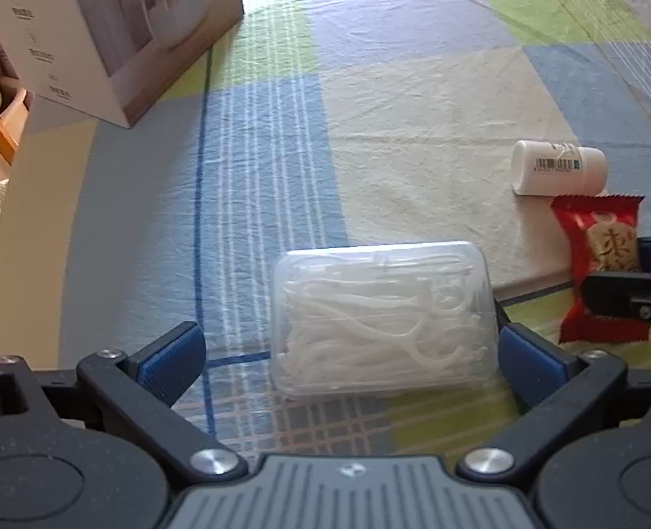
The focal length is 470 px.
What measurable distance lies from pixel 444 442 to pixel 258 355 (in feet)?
0.27

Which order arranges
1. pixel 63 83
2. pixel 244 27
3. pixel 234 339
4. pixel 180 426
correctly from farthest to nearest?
pixel 244 27, pixel 63 83, pixel 234 339, pixel 180 426

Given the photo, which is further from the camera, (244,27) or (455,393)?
(244,27)

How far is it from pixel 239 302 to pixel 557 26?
30.2cm

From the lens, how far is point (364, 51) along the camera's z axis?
0.924ft

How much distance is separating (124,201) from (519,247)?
0.20 metres

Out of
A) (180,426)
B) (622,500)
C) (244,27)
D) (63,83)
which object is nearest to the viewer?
(622,500)

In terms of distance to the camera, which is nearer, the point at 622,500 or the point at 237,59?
the point at 622,500

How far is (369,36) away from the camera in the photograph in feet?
0.95

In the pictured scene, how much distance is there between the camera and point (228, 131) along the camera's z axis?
9.97 inches

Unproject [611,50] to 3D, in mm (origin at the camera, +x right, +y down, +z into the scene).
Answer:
(214, -156, 278)

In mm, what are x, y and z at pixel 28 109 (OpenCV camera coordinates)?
(-927, -447, 1179)

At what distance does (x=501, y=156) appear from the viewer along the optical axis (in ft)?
0.77

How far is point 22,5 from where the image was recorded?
0.20m

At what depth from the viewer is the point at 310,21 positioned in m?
0.30

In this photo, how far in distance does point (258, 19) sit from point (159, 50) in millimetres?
93

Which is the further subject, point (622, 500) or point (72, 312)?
point (72, 312)

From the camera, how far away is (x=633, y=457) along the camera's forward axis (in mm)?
55

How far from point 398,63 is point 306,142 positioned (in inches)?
3.42

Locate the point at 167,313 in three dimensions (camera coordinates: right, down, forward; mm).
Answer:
(-71, 23, 204)

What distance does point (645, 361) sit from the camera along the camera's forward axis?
6.93 inches

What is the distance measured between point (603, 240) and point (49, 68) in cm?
32.4

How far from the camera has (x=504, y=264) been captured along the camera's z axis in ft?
0.67
